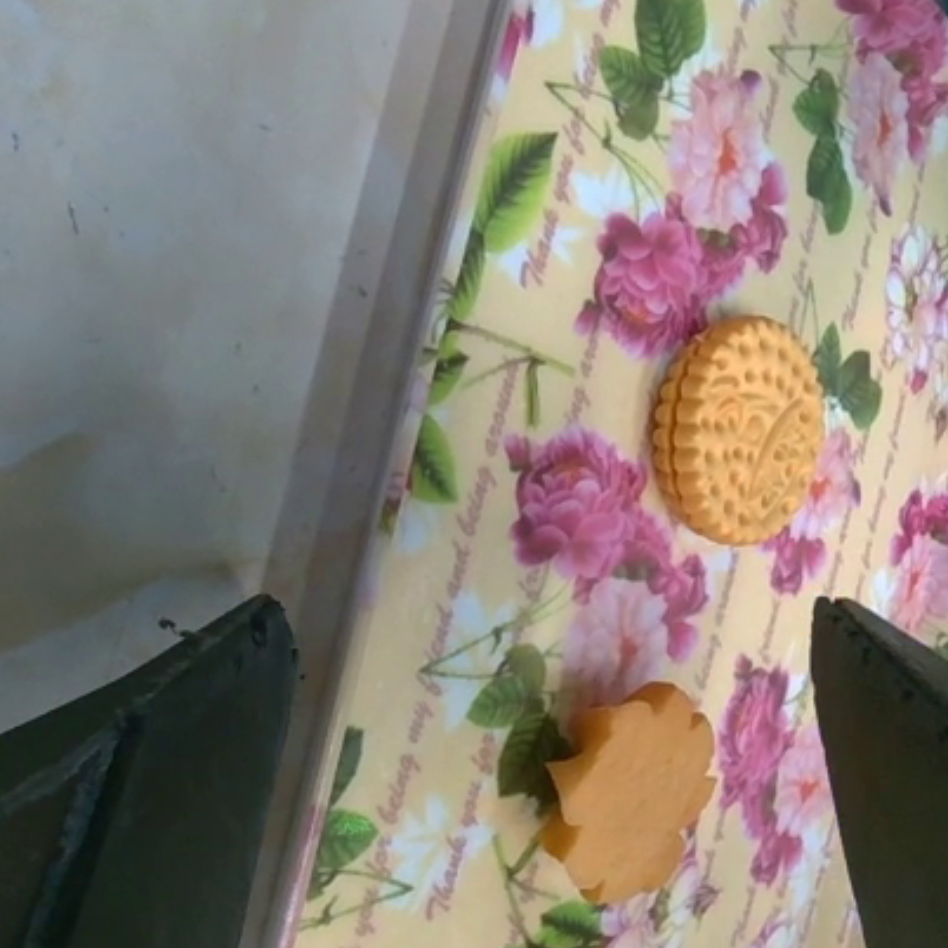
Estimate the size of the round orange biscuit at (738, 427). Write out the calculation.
Physical size ≈ 4.7 cm
Endpoints: (738, 319), (738, 543)
Apparent size = 543 - 319 = 224 px
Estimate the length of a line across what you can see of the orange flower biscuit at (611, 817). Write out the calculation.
Physical size ≈ 4.2 cm
Endpoints: (578, 889), (672, 688)
Apparent size = √((672 - 578)² + (889 - 688)²) = 222 px
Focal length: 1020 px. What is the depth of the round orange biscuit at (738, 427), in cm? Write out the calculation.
Depth = focal length · physical size / apparent size = 1020 · 4.7 / 224 = 21.4 cm
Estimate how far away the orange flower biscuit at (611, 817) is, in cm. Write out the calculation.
Depth = focal length · physical size / apparent size = 1020 · 4.2 / 222 = 19.3 cm
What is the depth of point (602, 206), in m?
0.194
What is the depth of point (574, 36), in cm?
18.5
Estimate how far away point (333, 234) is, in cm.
16.0
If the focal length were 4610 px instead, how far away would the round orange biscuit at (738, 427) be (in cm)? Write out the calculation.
Depth = focal length · physical size / apparent size = 4610 · 4.7 / 224 = 96.7 cm
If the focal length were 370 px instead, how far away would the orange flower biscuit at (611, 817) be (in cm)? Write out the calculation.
Depth = focal length · physical size / apparent size = 370 · 4.2 / 222 = 7.0 cm
